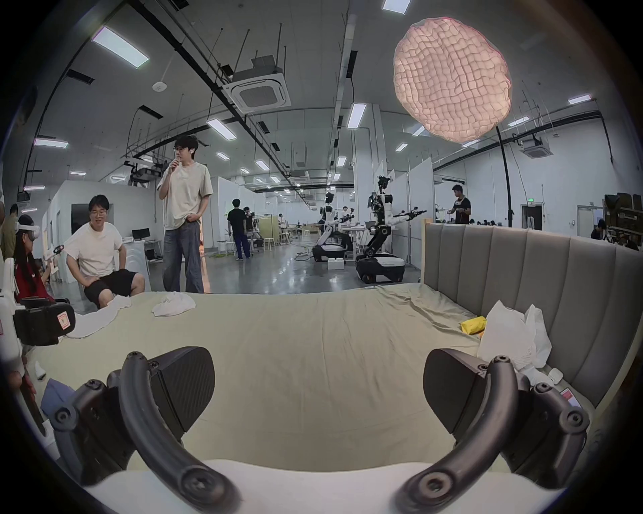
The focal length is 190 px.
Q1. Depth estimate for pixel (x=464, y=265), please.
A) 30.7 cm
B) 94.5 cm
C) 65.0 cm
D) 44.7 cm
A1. C)

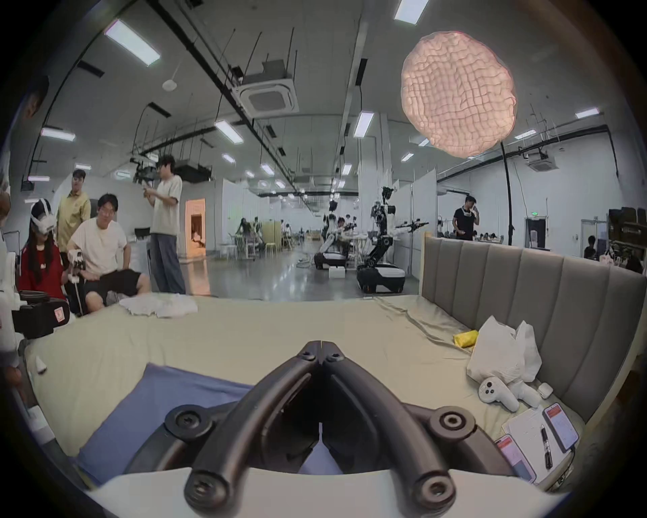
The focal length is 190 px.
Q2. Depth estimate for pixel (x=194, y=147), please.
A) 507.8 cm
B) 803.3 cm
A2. A)

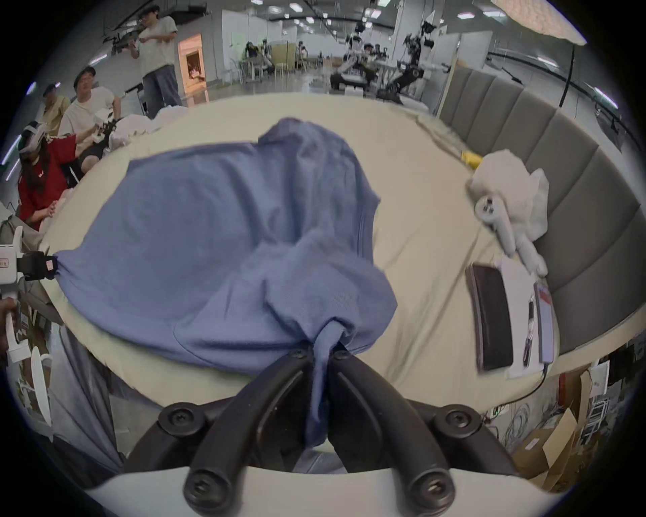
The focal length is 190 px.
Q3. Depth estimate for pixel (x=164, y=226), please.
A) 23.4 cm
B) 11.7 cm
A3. A)

